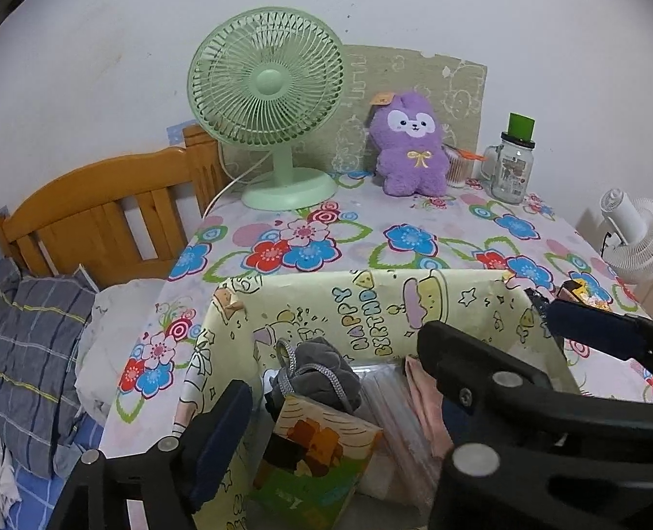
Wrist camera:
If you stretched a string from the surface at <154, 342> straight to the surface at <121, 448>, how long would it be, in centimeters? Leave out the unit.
11.8
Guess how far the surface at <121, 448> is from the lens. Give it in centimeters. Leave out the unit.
16.6
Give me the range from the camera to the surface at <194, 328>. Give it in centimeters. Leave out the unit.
27.7
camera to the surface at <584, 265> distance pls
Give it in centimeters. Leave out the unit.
34.9
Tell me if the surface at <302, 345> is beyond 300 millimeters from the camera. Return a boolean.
False
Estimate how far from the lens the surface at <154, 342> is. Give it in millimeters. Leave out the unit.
263
